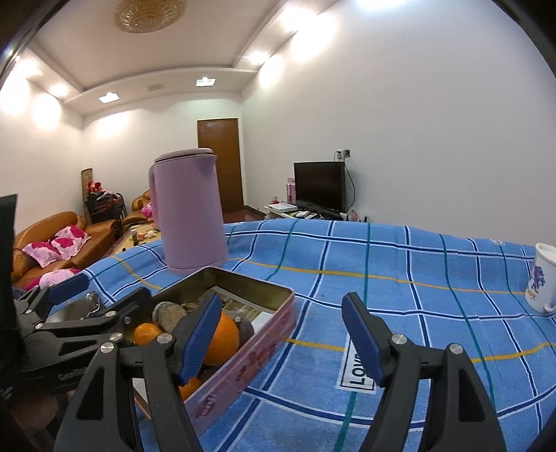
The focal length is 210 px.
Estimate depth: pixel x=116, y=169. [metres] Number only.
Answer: 3.143
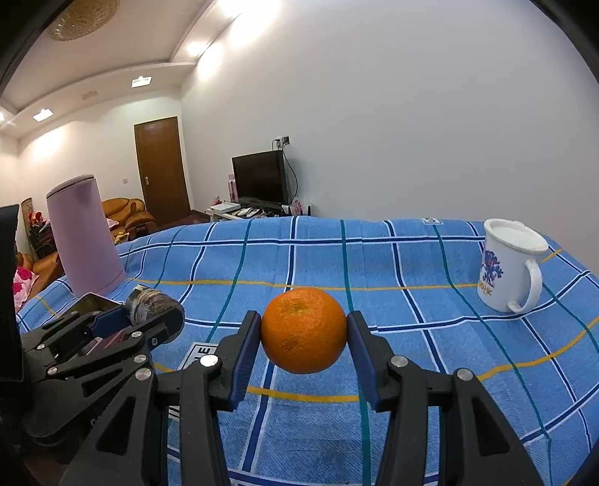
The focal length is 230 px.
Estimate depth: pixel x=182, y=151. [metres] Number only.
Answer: 3.638
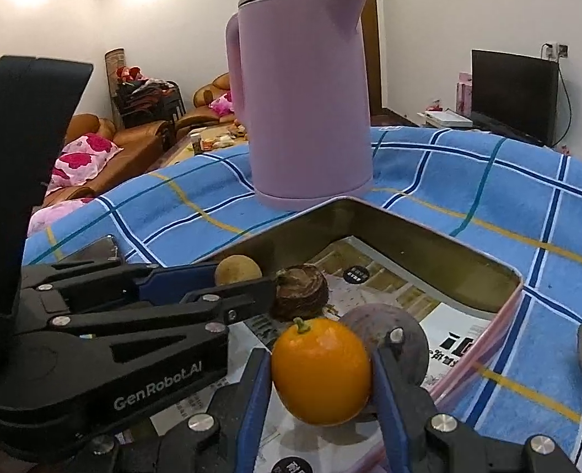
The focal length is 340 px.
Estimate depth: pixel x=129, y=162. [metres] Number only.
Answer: 2.416
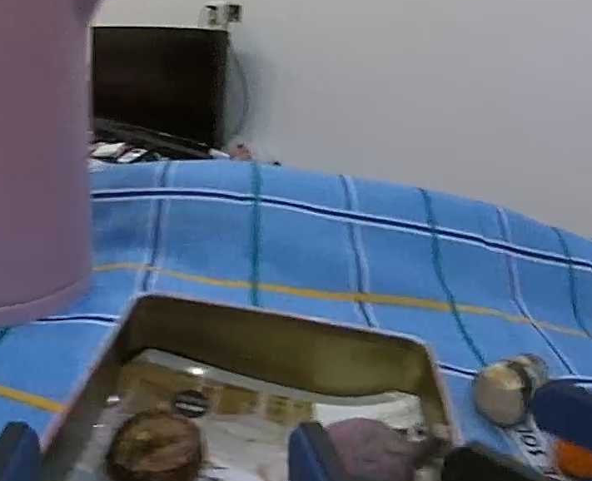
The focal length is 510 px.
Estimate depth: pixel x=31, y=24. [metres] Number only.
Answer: 0.225
